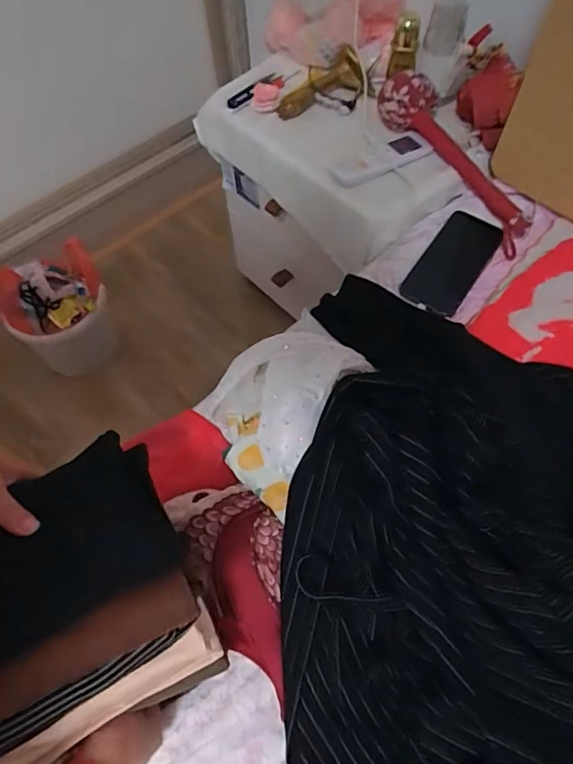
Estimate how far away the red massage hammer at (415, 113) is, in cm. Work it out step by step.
Edge pixels: (386, 80), (525, 232)
Actual size across the line of sight: about 29.9 cm
Size in the image = sqrt((525 - 386)^2 + (232 - 80)^2) = 206 px
Focal length: about 520 px
Distance = focal length * actual size / size in the image = 520 * 29.9 / 206 = 75.5 cm
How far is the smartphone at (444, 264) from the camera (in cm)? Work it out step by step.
Edge pixels: (480, 219), (422, 307)
Actual size across the line of sight: about 14.6 cm
Size in the image = sqrt((480 - 422)^2 + (307 - 219)^2) = 105 px
Distance = focal length * actual size / size in the image = 520 * 14.6 / 105 = 72.3 cm
